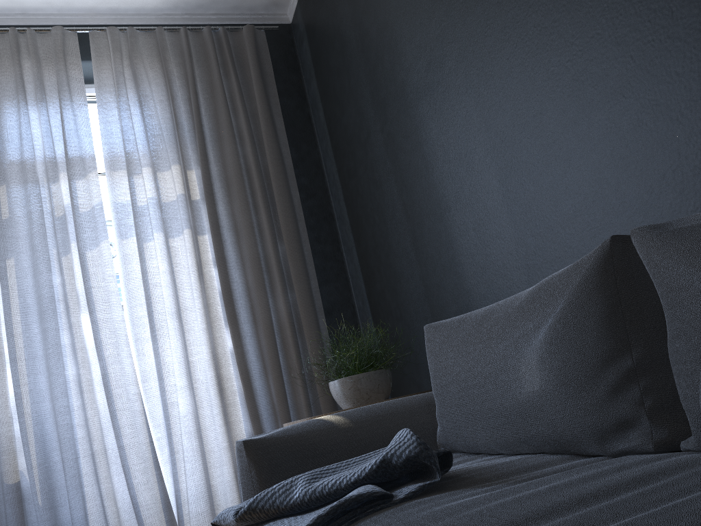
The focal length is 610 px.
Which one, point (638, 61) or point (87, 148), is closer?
point (638, 61)

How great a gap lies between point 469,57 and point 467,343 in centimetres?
99

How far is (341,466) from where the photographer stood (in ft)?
4.40

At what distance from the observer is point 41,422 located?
2567 mm

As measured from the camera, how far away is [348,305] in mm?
3323

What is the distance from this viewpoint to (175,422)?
8.86 ft

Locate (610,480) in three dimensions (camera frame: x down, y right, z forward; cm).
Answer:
(29, 37, 86)

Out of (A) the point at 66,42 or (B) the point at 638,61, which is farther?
(A) the point at 66,42

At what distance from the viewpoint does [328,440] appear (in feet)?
5.67

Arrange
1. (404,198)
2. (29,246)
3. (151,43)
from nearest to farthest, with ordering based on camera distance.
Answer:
(404,198)
(29,246)
(151,43)

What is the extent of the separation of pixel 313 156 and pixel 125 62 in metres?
1.11

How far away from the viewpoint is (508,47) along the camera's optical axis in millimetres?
1765

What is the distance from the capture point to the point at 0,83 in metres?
2.94

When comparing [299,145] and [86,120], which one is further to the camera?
[299,145]

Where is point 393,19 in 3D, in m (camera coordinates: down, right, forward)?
(-1.01, 0.17, 2.43)

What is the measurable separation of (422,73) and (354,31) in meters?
0.70

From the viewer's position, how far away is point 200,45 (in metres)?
3.31

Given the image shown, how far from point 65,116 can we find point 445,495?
2696mm

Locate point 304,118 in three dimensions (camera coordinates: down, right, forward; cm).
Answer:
(-90, -27, 357)

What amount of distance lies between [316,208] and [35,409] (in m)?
1.72

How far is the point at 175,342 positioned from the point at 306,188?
115 cm

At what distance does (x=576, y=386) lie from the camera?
1.12 meters

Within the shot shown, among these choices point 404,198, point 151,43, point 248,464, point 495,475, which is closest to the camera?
point 495,475
